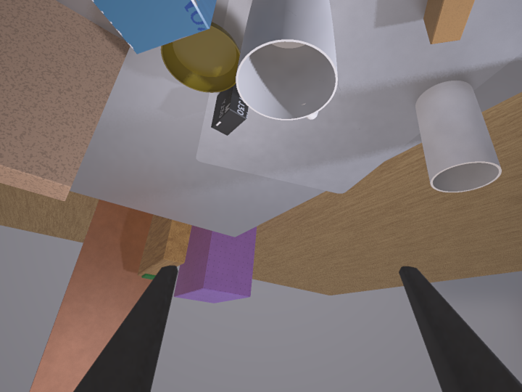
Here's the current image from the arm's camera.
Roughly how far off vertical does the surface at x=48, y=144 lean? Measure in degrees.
~0°.
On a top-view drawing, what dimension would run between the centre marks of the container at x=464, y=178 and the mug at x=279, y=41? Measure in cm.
~20.8 cm.
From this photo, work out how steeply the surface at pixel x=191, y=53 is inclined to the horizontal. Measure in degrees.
~0°.
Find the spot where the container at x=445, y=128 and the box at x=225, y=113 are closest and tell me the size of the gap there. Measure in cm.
~19.4 cm.
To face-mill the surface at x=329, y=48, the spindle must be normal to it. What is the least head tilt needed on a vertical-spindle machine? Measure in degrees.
~89°.
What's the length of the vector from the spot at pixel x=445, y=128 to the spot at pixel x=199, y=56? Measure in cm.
~26.4 cm.
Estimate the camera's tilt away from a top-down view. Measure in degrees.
~63°.
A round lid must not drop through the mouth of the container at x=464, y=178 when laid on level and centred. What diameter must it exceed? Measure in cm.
~5.6 cm.
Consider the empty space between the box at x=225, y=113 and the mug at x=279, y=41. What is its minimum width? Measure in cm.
~5.4 cm.
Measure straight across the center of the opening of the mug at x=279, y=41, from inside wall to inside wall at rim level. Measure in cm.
~7.4 cm.
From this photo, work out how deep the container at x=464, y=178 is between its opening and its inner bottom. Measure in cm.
~9.7 cm.
